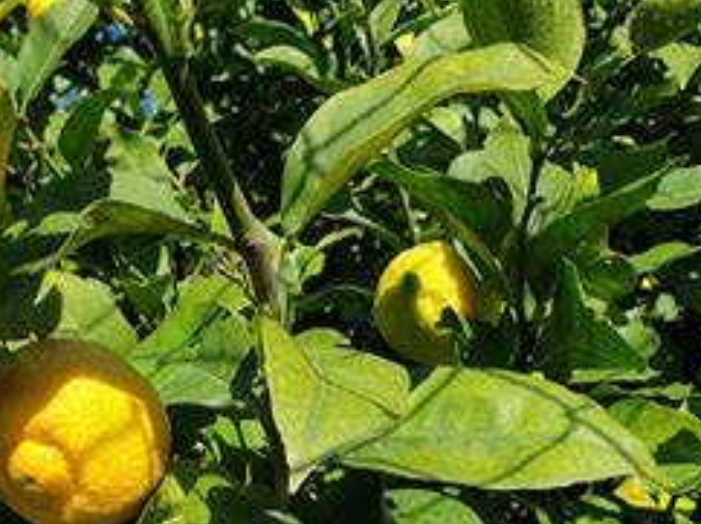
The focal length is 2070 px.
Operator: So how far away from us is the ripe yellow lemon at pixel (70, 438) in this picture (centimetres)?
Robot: about 72.1 centimetres
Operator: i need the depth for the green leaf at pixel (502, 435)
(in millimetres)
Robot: about 704 millimetres
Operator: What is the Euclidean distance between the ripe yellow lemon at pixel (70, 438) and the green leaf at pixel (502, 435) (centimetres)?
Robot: about 14.9 centimetres
